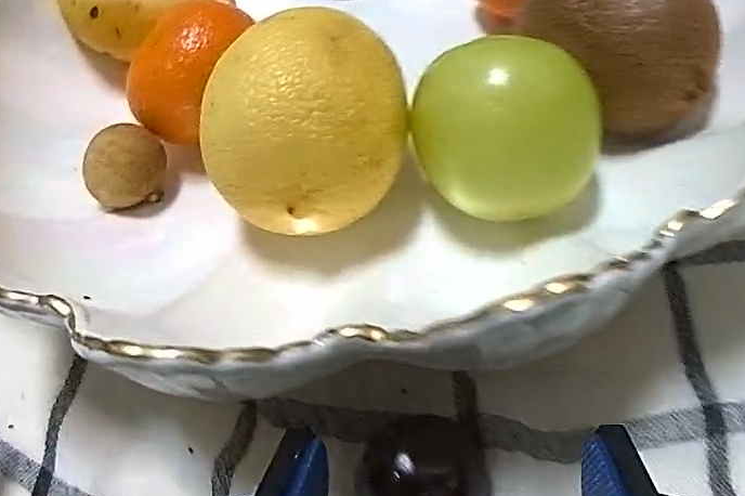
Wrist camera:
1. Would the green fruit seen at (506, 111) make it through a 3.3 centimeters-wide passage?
No.
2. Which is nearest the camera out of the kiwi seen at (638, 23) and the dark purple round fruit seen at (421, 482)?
The dark purple round fruit.
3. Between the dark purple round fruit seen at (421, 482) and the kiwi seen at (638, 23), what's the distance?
12.4 centimeters.
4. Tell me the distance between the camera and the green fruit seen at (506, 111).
14.9 centimeters.
